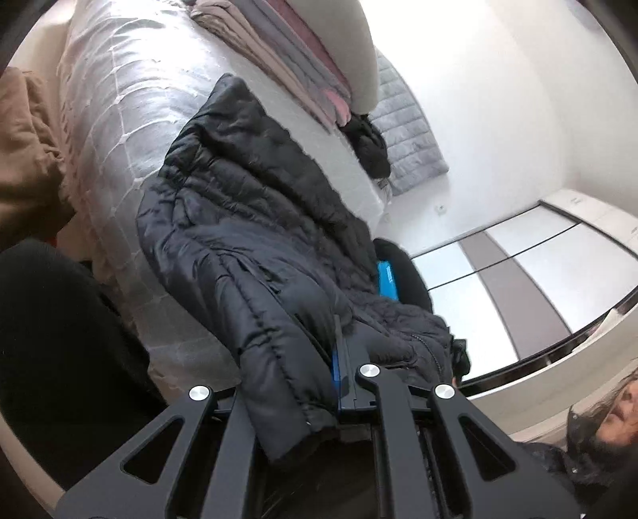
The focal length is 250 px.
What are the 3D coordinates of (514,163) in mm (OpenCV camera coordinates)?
(1944, -954, 1685)

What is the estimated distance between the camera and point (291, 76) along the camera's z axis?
727mm

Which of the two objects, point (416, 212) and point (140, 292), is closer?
point (140, 292)

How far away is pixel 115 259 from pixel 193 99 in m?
0.28

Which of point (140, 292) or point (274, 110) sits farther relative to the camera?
point (274, 110)

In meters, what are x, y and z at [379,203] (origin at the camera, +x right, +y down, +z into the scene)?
(0.380, -0.346, 1.451)

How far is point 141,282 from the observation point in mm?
287

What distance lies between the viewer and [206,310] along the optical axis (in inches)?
4.02

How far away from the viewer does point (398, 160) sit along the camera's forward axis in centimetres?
190.2

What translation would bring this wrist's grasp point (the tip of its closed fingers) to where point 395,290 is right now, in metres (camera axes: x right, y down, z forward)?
(0.295, 0.077, 0.754)

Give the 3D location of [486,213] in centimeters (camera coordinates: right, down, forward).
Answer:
(169.7, -47.0, 201.2)

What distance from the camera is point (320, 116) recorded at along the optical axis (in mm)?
947

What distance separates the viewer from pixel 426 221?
221.3 cm

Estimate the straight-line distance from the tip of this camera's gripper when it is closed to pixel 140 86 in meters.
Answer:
0.39

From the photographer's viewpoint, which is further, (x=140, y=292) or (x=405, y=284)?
(x=405, y=284)

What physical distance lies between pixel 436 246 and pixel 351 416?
254.8 centimetres

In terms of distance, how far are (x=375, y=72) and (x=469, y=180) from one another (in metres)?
1.64

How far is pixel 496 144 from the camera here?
1.67m

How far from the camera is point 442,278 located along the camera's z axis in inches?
69.63

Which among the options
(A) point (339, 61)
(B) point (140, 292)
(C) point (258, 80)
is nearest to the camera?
(B) point (140, 292)

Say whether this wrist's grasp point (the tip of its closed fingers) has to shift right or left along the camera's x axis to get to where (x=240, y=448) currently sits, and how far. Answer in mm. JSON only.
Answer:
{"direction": "left", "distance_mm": 20}

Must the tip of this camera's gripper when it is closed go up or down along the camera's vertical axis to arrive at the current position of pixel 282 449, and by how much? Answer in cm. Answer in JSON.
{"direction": "down", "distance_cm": 1.8}

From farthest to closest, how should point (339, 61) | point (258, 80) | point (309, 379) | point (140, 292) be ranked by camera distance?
point (339, 61) → point (258, 80) → point (140, 292) → point (309, 379)

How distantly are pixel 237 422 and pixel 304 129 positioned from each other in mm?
861

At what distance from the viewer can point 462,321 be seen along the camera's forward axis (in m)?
1.22

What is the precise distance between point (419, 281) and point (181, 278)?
921 millimetres

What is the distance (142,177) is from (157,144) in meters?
0.04
